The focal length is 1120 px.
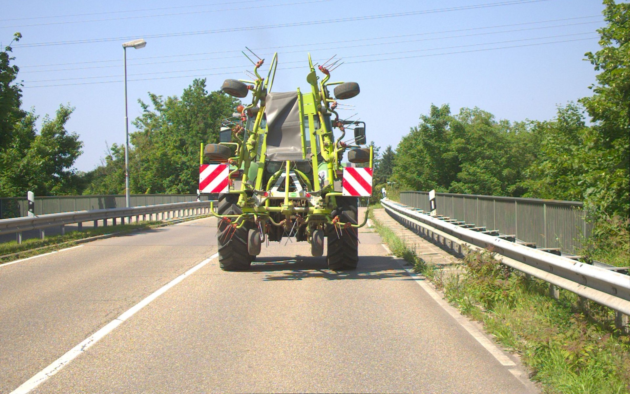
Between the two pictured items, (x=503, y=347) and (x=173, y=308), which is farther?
(x=173, y=308)

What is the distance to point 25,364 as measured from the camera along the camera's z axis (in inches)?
348

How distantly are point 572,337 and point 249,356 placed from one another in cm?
267

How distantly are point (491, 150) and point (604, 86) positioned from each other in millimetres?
41605

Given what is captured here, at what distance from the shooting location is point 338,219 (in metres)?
16.2

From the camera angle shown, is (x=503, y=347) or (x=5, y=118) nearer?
(x=503, y=347)

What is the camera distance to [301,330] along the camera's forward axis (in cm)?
1095

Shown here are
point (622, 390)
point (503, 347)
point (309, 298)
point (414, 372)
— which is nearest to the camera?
point (622, 390)

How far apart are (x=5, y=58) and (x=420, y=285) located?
1958 cm

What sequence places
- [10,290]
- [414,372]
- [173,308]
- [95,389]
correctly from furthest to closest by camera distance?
[10,290] > [173,308] > [414,372] > [95,389]

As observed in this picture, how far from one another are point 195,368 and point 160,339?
64.3 inches

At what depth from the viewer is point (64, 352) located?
9.54 metres

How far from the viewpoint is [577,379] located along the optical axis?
765cm

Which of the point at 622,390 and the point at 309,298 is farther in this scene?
the point at 309,298

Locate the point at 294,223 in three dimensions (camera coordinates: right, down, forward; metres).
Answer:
(-0.28, 0.44, 16.52)

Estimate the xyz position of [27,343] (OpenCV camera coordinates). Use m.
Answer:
(-2.53, 1.33, 9.97)

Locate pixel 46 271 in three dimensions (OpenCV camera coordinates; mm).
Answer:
(-4251, 1245, 17956)

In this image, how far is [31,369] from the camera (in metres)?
8.79

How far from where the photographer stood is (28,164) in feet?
160

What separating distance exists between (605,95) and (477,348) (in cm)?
1120

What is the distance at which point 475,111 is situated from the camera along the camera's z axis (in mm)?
72404

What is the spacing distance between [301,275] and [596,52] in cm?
624

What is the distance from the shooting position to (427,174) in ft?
203
